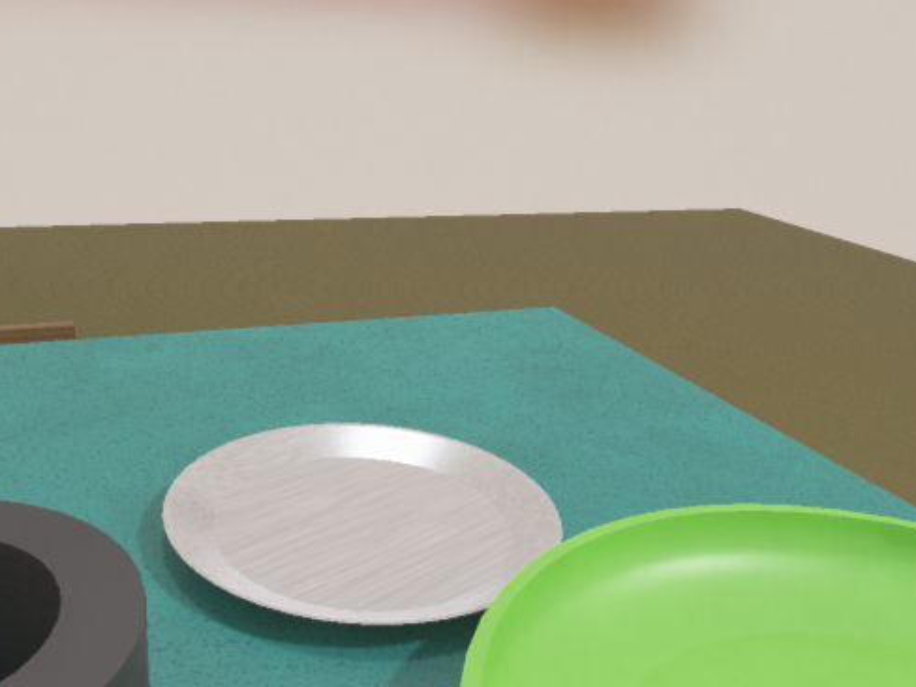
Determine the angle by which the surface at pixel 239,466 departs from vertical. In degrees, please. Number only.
64
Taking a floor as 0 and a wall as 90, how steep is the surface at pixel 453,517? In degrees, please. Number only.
0
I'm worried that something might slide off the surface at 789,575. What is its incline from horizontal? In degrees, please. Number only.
28
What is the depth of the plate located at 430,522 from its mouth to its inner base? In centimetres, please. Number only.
0.8
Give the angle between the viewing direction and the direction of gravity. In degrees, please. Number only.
71
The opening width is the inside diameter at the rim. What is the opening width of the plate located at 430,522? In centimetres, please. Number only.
14.7
